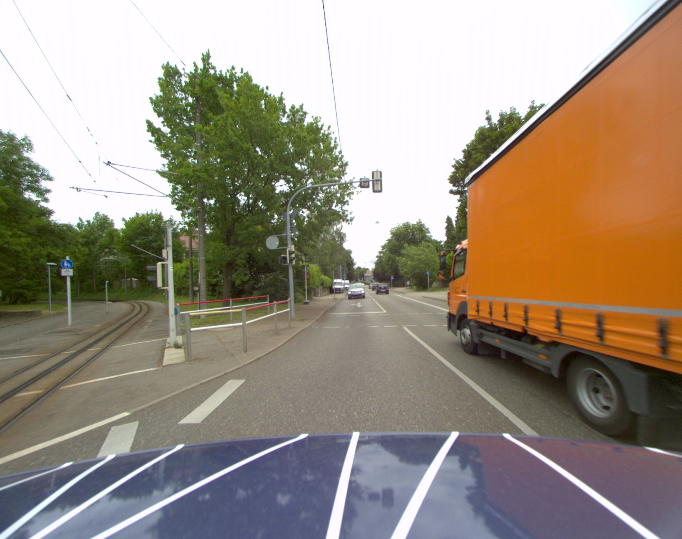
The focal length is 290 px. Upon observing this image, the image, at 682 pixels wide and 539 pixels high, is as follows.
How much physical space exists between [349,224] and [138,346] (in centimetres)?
1153

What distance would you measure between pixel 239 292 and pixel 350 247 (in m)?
34.2

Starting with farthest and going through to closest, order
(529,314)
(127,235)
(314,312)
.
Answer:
(127,235) → (314,312) → (529,314)

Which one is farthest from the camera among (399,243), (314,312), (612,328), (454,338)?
(399,243)

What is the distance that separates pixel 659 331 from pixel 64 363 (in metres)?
10.7

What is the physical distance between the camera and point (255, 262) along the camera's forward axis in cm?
2726

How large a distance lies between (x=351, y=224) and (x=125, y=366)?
12.7m

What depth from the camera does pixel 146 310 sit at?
23782mm

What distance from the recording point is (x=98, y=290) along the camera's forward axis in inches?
2463

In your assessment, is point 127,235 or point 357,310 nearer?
point 357,310

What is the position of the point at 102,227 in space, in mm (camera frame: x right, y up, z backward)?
(-47452, 8277, -62289)

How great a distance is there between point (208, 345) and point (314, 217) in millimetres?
8267

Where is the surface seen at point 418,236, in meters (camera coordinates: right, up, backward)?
(20.74, 8.81, -76.96)

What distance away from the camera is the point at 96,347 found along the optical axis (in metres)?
9.59

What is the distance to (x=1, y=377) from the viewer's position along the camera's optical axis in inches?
251

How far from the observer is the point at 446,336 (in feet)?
27.3

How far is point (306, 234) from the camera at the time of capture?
1962 cm

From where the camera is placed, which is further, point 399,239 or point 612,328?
point 399,239

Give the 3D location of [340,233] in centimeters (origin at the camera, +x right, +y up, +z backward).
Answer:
(21, 699, -5818)

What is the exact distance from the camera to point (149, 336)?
10901mm

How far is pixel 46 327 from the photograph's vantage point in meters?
16.4

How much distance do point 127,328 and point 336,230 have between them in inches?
1794

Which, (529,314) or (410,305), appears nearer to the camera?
(529,314)
